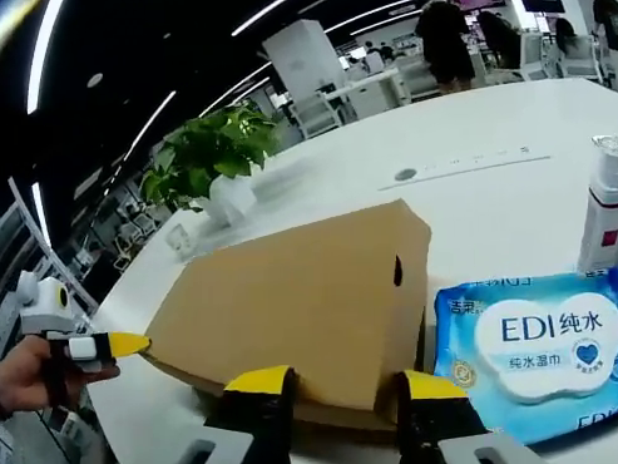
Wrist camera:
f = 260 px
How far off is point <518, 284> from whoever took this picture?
Close to 13.7cm.
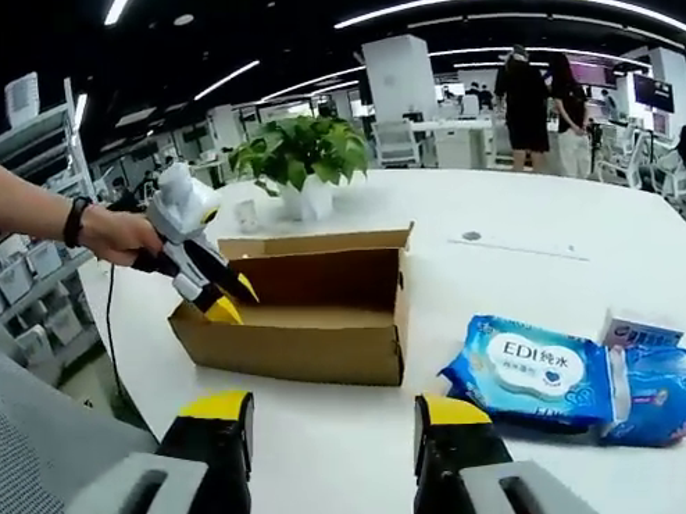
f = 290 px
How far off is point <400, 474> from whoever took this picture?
Close to 20.0cm.
